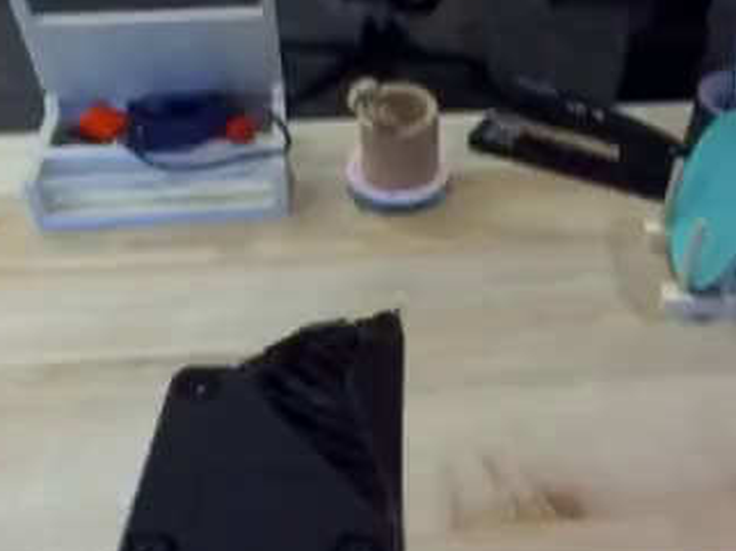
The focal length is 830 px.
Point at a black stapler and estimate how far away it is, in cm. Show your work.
Location: (549, 129)
Edge pixels: (569, 174), (589, 101)
Span in the image = √((589 − 569)² + (174 − 101)²) = 76 px
Real span ≈ 6.1 cm
Distance = focal length × real span / span in the image = 830 × 6.1 / 76 = 66.6 cm
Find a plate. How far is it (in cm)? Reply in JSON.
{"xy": [716, 197], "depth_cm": 52.2}
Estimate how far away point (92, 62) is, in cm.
63.1
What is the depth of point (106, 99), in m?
0.660
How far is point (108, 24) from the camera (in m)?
0.606
